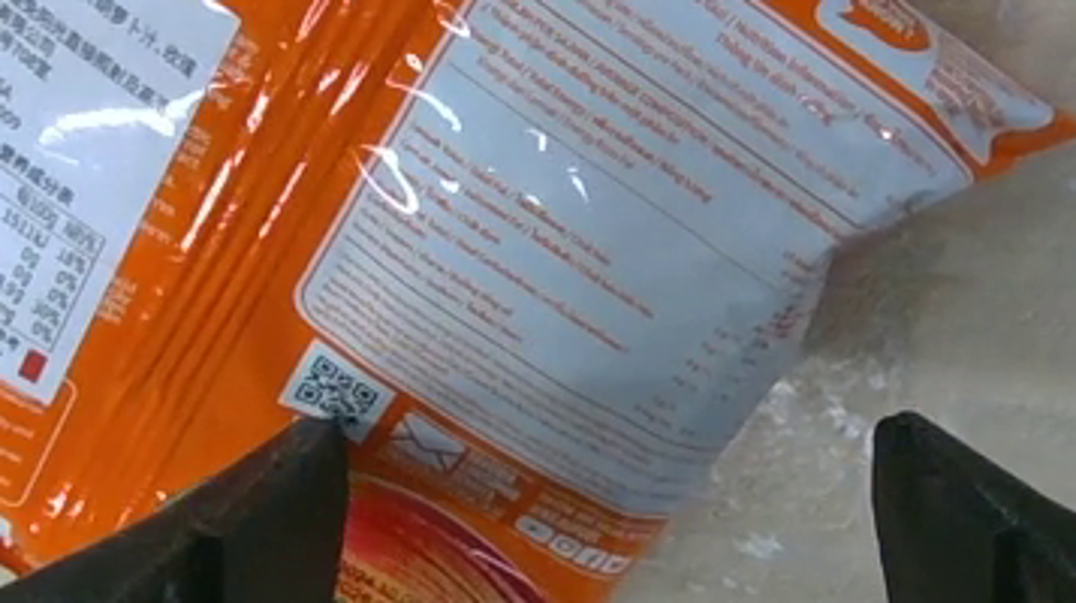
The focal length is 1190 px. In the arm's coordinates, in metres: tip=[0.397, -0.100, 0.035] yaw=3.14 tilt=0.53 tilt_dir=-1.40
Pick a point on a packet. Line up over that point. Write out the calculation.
Packet: at (290, 52)
Spot straight below the gripper: (607, 437)
Gap right in the image ≈ -0.031 m
Gap up in the image ≈ 0.050 m
Image right, in the arm's axes = (cos(yaw), sin(yaw)) = (cos(3.14), sin(3.14)) = (-1.000, 0.002)
Image up, in the arm's axes = (-sin(yaw), cos(yaw)) = (-0.002, -1.000)
Move = gap right × image right + gap up × image up = -0.031 × (-1.000, 0.002) + 0.050 × (-0.002, -1.000) = (0.031, -0.050) m
Target = tip + move = (0.397, -0.100) + (0.031, -0.050) = (0.428, -0.150) m
Length of the move = √(0.031² + (-0.050)²) = 0.059 m
Lined up to begin with (within 0.02 m)? 0.059 ≥ 0.02, so no
